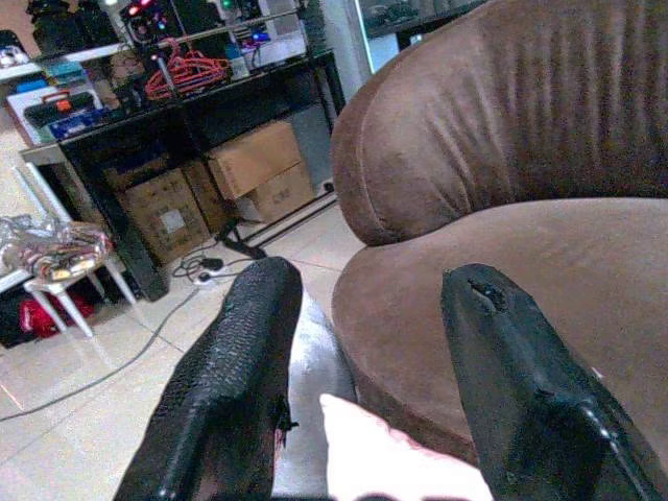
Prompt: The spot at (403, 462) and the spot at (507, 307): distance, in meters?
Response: About 0.424 meters, straight-line.

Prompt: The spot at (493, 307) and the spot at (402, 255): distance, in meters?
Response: About 0.650 meters, straight-line.

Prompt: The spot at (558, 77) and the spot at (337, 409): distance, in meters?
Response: About 0.645 meters, straight-line.

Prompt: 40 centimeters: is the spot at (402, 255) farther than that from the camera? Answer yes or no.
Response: yes

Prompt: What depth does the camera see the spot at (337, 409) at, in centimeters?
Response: Looks like 53.8 centimeters.

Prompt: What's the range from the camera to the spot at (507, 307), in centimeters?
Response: The camera is 7.4 centimeters from the spot at (507, 307).

